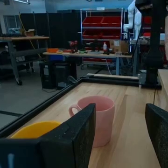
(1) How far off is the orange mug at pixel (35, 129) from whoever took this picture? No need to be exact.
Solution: 0.28 m
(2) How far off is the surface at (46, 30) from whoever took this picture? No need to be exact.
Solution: 4.50 m
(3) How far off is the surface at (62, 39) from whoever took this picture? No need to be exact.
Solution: 4.34 m
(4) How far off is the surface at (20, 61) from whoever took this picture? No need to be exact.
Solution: 3.91 m
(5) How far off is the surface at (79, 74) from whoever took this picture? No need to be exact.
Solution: 3.88 m
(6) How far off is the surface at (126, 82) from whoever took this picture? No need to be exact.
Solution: 0.76 m
